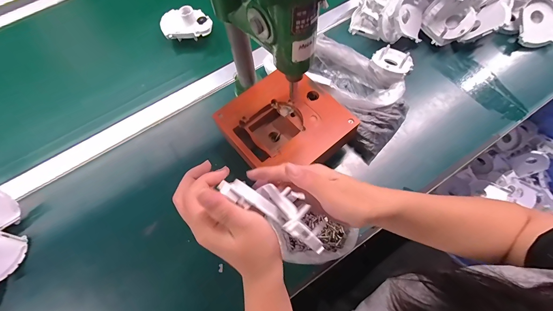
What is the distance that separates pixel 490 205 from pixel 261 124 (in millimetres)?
309

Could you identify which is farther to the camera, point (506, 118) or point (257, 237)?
point (506, 118)

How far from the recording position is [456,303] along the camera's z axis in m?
0.245

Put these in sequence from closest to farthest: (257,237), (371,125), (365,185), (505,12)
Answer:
(257,237), (365,185), (371,125), (505,12)

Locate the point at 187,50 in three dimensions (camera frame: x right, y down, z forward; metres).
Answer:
(-0.185, -0.219, 0.563)

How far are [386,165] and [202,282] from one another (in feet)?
1.051

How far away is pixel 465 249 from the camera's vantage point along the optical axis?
296mm

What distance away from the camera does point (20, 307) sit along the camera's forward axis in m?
0.361

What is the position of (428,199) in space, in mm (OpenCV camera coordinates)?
(165, 48, 294)

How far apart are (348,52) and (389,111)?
0.132 meters

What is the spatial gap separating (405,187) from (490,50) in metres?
0.338

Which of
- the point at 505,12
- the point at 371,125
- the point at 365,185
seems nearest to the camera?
the point at 365,185

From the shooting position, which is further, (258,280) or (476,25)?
(476,25)

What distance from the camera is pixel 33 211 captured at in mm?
414

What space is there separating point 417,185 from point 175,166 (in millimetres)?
376

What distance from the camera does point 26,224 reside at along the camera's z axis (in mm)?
405

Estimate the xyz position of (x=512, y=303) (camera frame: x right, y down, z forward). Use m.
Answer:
(0.175, 0.110, 0.202)

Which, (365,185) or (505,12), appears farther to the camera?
(505,12)

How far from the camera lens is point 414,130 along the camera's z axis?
44.2 centimetres

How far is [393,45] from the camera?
0.500 meters

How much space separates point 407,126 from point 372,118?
0.235 feet

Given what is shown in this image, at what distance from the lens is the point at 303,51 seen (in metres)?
0.263

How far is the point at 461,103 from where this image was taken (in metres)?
0.456
